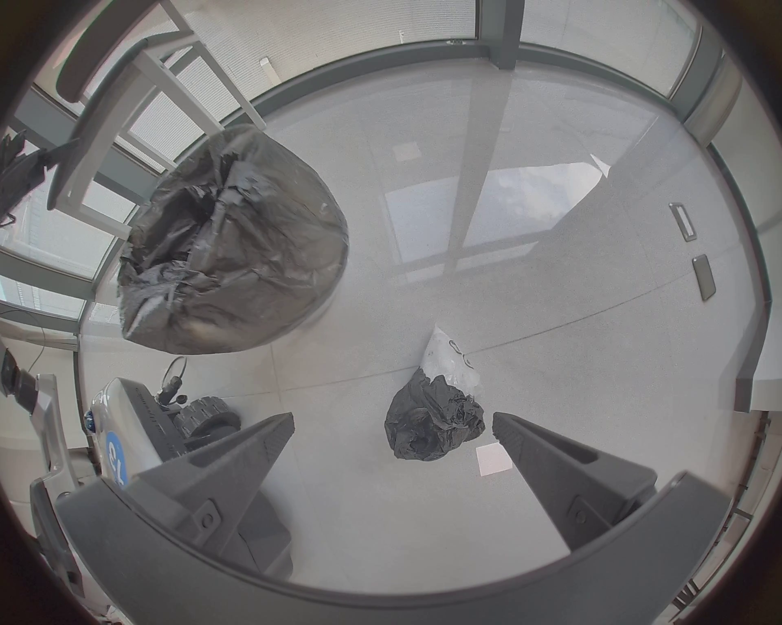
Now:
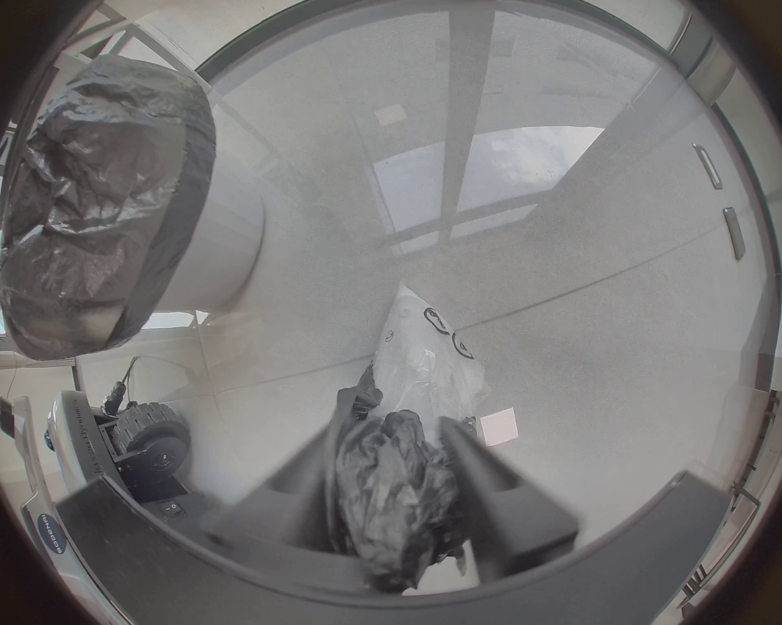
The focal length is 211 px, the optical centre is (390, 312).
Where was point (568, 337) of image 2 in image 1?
[535, 364]
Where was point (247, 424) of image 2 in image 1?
[310, 415]
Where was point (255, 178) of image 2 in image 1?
hidden
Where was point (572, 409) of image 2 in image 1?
[538, 409]
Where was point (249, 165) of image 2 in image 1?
hidden
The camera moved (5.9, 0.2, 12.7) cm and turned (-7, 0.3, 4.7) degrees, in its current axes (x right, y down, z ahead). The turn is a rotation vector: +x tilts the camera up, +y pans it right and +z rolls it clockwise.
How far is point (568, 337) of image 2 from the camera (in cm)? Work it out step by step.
Same point in image 1: (535, 364)
Lens distortion: too large to triangulate
Estimated depth ~ 15.9 cm
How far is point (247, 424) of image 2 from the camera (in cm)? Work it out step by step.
Same point in image 1: (310, 415)
Lens distortion: too large to triangulate
Estimated depth ~ 22.2 cm
